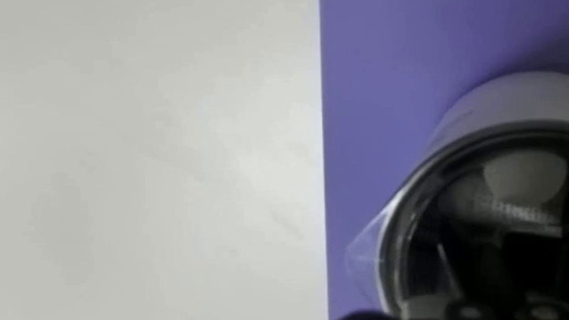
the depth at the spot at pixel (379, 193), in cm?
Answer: From where the picture was taken, the spot at pixel (379, 193) is about 28.2 centimeters away.
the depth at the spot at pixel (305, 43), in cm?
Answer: From where the picture was taken, the spot at pixel (305, 43) is about 27.6 centimeters away.
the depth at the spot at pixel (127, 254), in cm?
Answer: From where the picture was taken, the spot at pixel (127, 254) is about 33.4 centimeters away.
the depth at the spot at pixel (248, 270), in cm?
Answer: From where the picture was taken, the spot at pixel (248, 270) is about 31.4 centimeters away.
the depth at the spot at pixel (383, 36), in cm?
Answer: From where the picture was taken, the spot at pixel (383, 36) is about 26.5 centimeters away.
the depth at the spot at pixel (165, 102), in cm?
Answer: From where the picture was taken, the spot at pixel (165, 102) is about 30.4 centimeters away.
